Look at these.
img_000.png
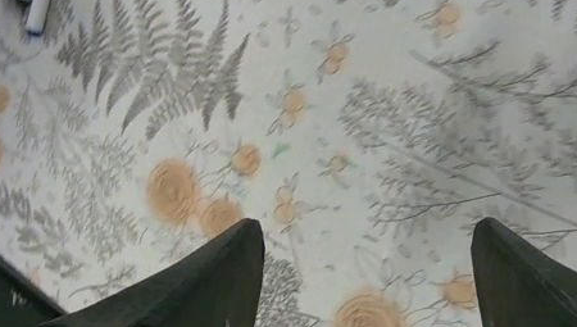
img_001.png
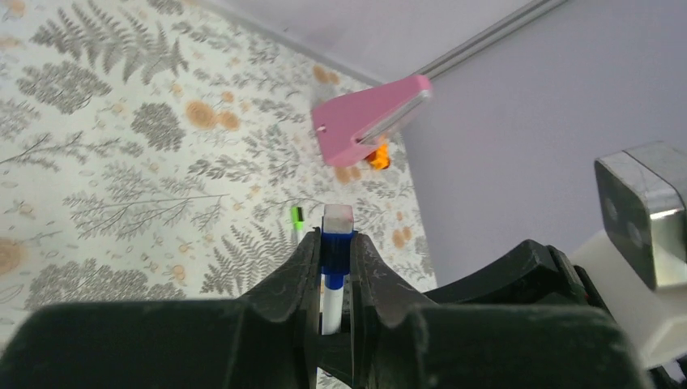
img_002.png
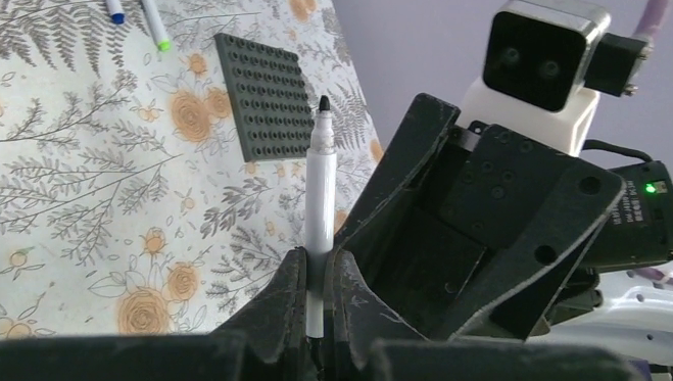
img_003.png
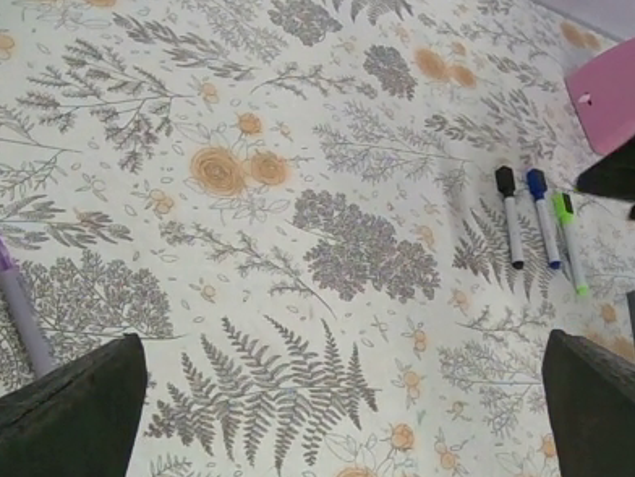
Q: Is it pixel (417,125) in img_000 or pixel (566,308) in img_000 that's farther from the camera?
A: pixel (417,125) in img_000
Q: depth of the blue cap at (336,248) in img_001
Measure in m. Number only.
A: 0.132
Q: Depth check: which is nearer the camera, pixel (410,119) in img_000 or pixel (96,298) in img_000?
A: pixel (410,119) in img_000
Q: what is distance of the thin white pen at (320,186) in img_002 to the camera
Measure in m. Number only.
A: 0.131
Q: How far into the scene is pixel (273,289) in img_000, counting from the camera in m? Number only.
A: 0.311
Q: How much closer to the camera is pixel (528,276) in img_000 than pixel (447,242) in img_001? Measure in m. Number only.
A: 0.704
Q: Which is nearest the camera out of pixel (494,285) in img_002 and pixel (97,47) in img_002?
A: pixel (494,285) in img_002
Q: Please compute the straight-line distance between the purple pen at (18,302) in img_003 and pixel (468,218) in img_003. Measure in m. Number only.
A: 0.372
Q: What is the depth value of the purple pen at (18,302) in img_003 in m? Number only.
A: 0.372
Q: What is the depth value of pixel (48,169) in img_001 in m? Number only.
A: 0.315
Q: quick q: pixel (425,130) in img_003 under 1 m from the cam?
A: yes
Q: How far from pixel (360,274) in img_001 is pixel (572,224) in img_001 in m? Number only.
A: 0.692
